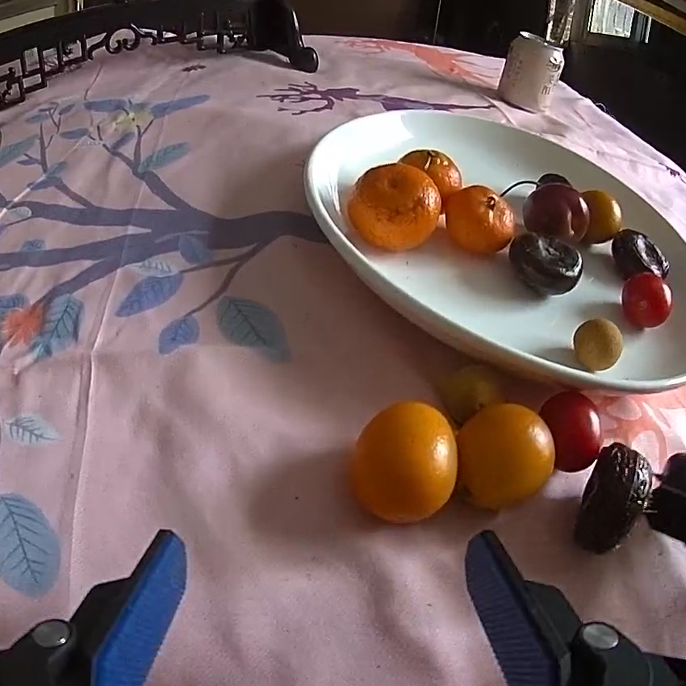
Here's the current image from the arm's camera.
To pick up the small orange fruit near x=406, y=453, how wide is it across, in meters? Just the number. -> 0.033
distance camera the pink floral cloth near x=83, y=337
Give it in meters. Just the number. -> 0.196
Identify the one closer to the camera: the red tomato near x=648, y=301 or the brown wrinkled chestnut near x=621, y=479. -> brown wrinkled chestnut
